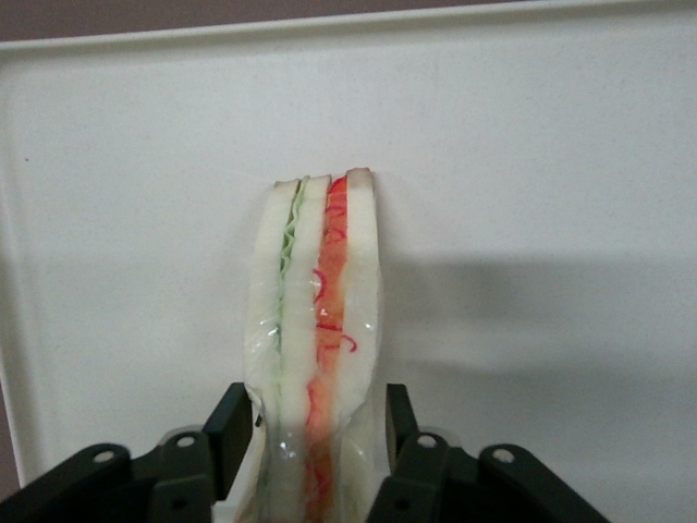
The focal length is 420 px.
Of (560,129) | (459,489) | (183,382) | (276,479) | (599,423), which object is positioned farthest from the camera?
(183,382)

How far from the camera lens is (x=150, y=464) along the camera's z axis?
109 millimetres

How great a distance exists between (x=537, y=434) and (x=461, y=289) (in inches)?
3.33

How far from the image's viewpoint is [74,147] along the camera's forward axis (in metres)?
0.21

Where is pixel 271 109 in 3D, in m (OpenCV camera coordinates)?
(-0.037, -0.074, 0.198)

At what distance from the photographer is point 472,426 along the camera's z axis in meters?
0.21

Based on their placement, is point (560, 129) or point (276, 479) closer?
point (276, 479)

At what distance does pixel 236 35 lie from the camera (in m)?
0.19

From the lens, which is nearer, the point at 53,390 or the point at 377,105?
the point at 377,105

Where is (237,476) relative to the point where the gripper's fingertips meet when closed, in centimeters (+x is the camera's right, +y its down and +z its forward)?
(-4.8, 5.8, 5.9)

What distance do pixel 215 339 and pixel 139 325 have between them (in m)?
0.04

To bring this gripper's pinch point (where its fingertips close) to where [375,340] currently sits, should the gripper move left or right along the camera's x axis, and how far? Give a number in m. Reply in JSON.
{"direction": "right", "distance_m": 0.020}

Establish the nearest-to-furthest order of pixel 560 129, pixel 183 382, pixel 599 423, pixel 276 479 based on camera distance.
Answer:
pixel 276 479 → pixel 560 129 → pixel 599 423 → pixel 183 382

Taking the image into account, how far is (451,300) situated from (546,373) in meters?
0.06

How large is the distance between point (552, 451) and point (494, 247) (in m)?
0.11

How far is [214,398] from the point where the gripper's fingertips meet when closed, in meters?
0.09

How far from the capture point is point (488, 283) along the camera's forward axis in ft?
0.66

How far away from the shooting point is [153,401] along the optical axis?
232mm

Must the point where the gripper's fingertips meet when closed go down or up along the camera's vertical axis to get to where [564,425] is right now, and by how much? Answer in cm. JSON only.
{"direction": "down", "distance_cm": 2.6}

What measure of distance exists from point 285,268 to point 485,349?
112 mm

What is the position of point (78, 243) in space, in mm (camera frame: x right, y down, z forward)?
(-143, -12, 221)

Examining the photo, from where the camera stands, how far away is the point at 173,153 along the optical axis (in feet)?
0.68

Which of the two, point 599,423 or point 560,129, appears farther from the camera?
point 599,423

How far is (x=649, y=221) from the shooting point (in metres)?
0.19

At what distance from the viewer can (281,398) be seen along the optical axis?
138mm

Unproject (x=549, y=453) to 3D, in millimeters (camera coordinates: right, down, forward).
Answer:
(100, 94, 213)

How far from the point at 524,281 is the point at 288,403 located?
125 mm
